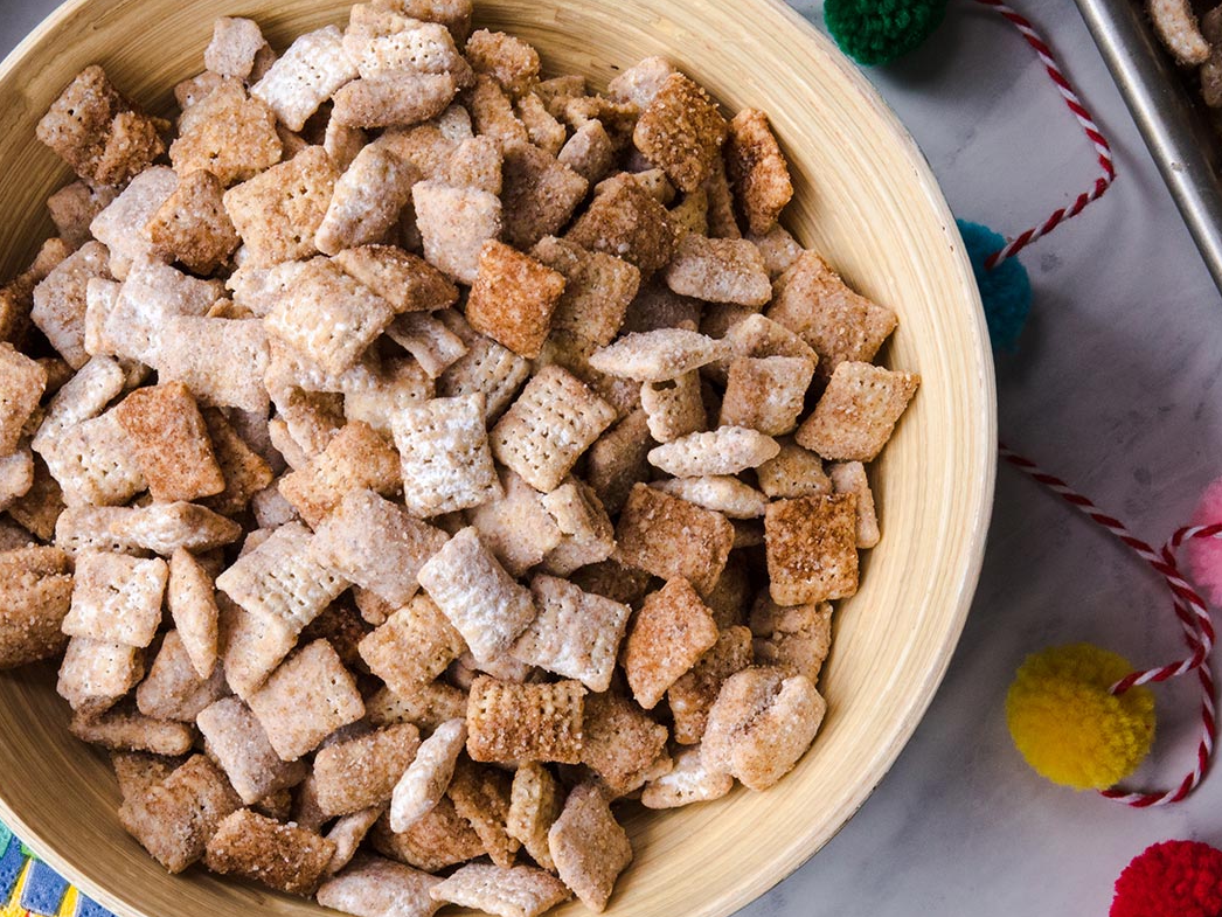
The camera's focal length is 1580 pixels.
**Determine whether the yellow pom pom at <1077, 717> is narrower than 7cm. True or false?**
true

